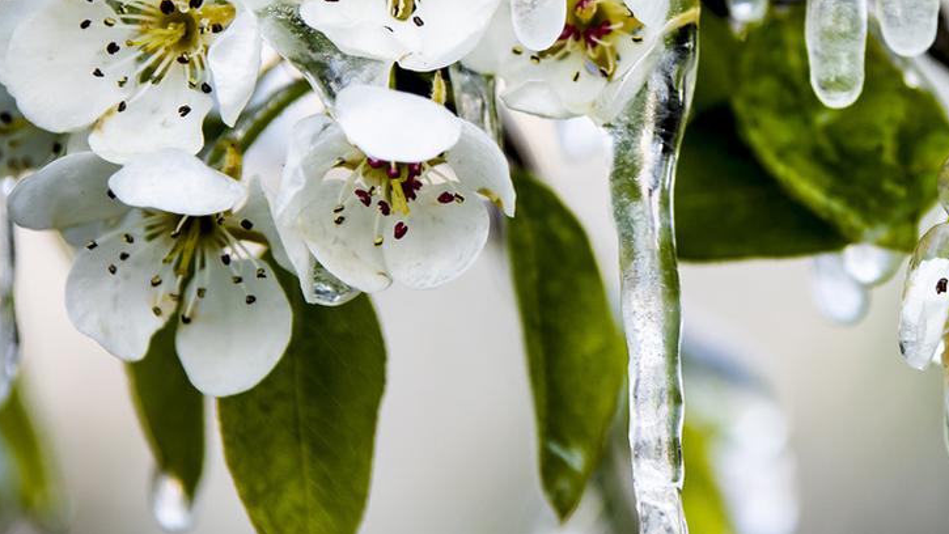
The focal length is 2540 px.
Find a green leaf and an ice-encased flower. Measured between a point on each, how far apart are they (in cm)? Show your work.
Green leaf: pixel (564, 340), depth ≈ 29.1 cm
Ice-encased flower: pixel (127, 35), depth ≈ 25.5 cm
Difference in the image plane ≈ 5.2 cm
Depth difference = 29.1 − 25.5 = 3.6 cm
Straight-line distance = √(difference in the image plane² + depth difference²) = √(5.2² + 3.6²) = 6.3 cm
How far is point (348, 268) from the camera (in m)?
0.25
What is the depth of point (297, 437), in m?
0.27
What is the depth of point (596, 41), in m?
0.26
